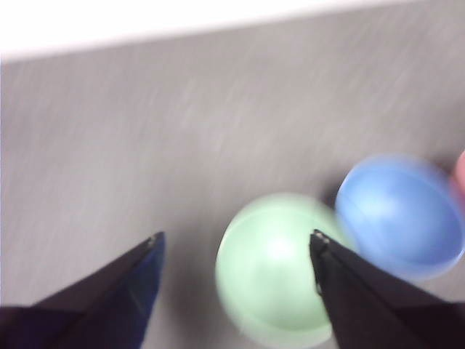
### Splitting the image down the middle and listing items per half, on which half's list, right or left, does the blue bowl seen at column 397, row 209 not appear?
left

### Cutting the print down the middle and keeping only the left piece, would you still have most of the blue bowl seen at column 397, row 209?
no

